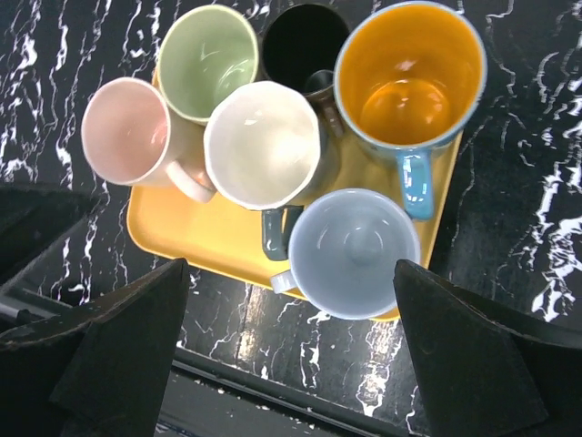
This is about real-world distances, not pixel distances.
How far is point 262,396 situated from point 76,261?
10.52 inches

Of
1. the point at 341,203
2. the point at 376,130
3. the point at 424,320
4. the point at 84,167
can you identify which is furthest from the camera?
the point at 84,167

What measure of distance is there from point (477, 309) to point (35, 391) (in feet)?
0.32

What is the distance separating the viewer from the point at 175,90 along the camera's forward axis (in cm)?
28.7

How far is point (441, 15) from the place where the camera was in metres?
0.20

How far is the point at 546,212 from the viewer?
286 mm

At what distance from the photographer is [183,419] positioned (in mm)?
379

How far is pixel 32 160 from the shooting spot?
17.16 inches

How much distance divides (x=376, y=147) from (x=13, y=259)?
8.34 inches

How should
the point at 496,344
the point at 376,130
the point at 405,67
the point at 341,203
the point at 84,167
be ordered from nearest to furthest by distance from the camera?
1. the point at 496,344
2. the point at 341,203
3. the point at 405,67
4. the point at 376,130
5. the point at 84,167

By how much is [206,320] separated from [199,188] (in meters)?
0.16

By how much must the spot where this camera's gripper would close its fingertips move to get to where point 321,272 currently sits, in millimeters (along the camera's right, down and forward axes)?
(21, 17, 109)

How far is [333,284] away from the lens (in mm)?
256

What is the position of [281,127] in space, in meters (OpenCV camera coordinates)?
(-0.009, -0.063, 0.234)

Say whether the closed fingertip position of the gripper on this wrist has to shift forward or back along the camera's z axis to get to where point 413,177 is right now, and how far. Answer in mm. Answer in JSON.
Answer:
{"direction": "forward", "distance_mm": 66}

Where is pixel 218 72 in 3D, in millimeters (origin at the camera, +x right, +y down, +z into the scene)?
(-69, -136, 322)

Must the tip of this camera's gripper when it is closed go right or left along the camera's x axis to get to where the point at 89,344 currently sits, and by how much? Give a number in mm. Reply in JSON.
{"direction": "left", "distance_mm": 44}

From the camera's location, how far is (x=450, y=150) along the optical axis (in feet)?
0.98

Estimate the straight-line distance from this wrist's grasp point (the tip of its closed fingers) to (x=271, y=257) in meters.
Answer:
0.10

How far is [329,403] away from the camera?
0.34m

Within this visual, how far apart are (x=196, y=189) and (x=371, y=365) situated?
0.725ft

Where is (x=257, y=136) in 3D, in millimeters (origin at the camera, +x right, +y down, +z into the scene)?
(-25, -58, 241)

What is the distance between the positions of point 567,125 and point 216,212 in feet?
1.04

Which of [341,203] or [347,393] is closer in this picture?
[341,203]

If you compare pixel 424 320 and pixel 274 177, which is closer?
pixel 424 320

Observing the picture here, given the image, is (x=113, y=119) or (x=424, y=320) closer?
(x=424, y=320)

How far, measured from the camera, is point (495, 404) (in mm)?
75
